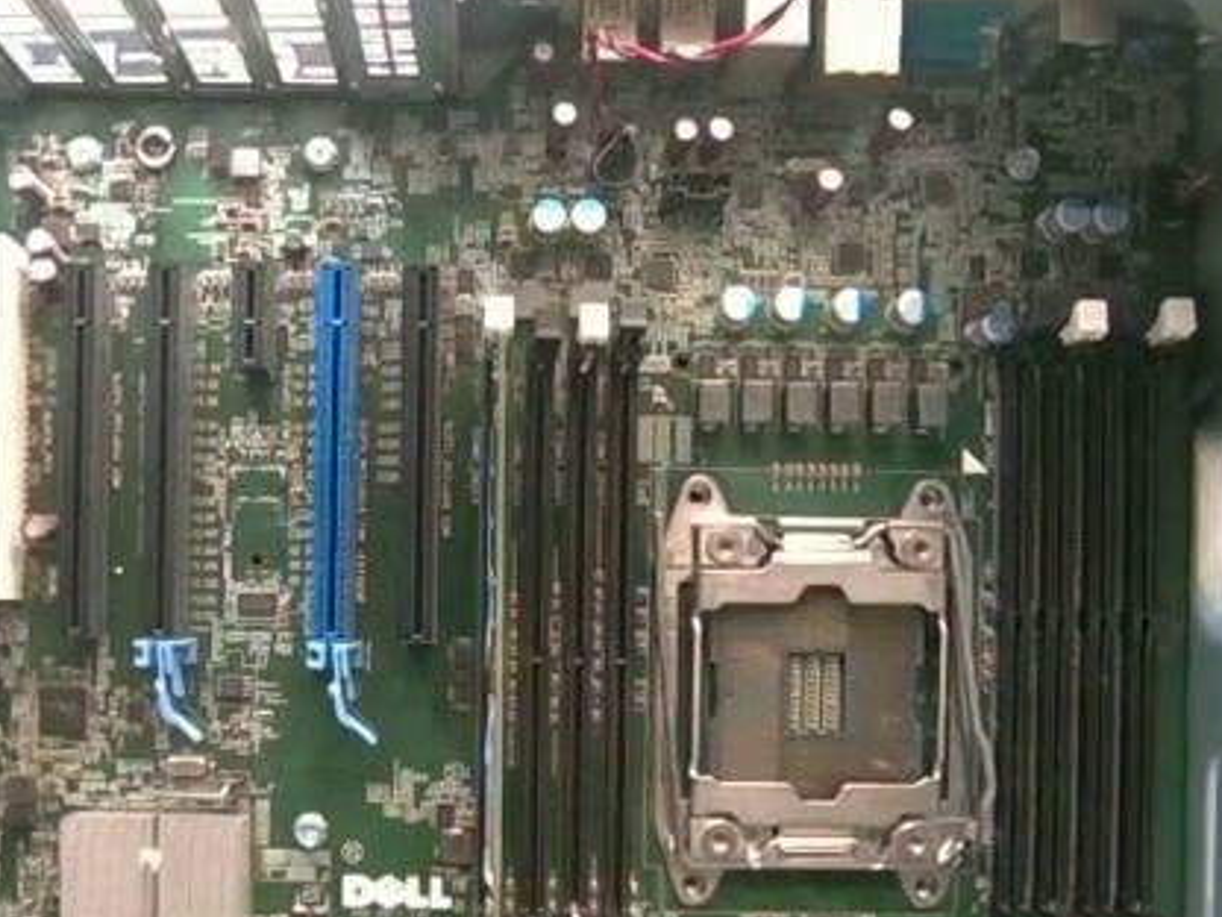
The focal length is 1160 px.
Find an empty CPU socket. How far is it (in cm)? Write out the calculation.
Position in the image: (809, 674)
Endpoints: (810, 870), (815, 517)
Size in the image = sqrt((815 - 810)^2 + (870 - 517)^2) = 353 px
Physical size ≈ 8.4 cm
Depth = focal length * physical size / size in the image = 1160 * 8.4 / 353 = 27.6 cm
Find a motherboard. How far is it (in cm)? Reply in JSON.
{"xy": [251, 527], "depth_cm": 28.5}
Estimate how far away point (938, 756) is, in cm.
27.6
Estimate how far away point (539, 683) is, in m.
0.28
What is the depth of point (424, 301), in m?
0.28
